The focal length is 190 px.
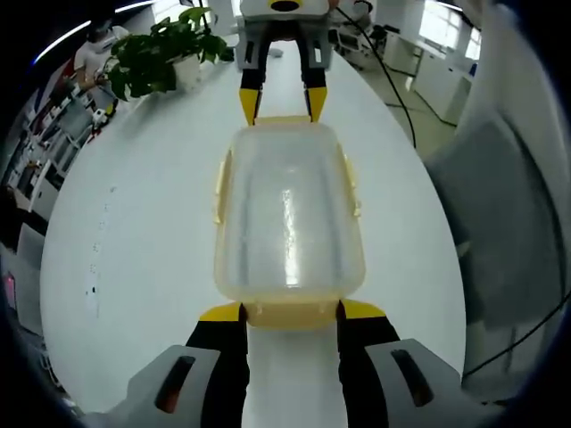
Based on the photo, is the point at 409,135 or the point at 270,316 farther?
the point at 409,135

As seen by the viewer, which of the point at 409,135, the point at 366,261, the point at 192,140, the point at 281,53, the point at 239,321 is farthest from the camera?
the point at 409,135

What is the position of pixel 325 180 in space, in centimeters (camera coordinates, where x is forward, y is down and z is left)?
(22.5, -4.1, -4.2)

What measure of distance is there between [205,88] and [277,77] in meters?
0.203

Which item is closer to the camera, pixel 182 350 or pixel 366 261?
pixel 182 350

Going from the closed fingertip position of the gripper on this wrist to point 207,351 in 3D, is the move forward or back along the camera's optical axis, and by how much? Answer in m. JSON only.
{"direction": "back", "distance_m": 0.071}

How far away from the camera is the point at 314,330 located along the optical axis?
0.542 feet

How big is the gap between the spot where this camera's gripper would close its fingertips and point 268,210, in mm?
105

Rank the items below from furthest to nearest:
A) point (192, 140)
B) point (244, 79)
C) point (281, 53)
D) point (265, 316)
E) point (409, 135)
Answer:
point (409, 135) → point (281, 53) → point (192, 140) → point (244, 79) → point (265, 316)

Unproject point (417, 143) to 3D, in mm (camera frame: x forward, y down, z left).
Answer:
(1409, -678, -1215)

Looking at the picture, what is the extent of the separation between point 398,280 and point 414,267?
30 millimetres

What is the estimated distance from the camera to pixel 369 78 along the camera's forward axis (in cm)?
198.3

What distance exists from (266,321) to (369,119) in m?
0.366

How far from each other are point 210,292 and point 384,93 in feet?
8.530

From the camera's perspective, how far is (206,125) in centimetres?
31.6

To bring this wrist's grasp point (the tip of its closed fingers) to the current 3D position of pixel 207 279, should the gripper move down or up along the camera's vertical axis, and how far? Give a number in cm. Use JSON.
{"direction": "down", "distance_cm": 2.4}

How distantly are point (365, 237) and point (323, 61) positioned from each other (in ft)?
0.668

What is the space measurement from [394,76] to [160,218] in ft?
11.640

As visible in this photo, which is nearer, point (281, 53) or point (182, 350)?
point (182, 350)

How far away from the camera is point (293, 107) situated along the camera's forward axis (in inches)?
12.95

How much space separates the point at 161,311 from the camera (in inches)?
6.69

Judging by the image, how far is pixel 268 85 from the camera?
1.256ft

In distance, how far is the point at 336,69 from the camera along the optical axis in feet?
1.422

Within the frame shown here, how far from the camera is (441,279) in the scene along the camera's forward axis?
17.8 cm

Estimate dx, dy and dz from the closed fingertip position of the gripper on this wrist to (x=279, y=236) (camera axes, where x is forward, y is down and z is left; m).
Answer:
(0.075, -0.027, 0.009)

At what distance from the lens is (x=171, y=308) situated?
173 millimetres

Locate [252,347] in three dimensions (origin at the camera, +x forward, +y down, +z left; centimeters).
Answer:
(15.8, 13.7, 4.0)
